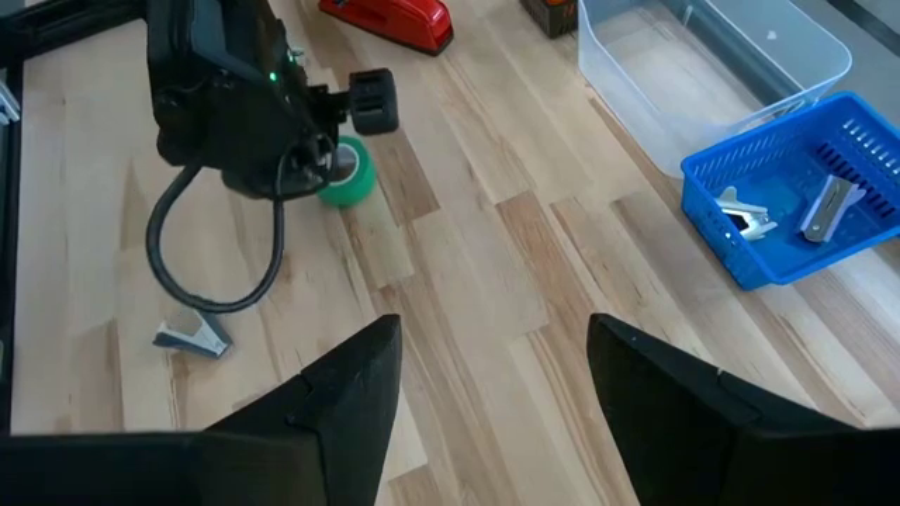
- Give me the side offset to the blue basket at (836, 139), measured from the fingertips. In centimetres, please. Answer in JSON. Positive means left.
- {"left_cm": -30.2}
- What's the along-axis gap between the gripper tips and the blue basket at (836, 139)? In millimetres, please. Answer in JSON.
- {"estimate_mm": 287}
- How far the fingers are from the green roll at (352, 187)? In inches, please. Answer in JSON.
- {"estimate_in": 13.1}
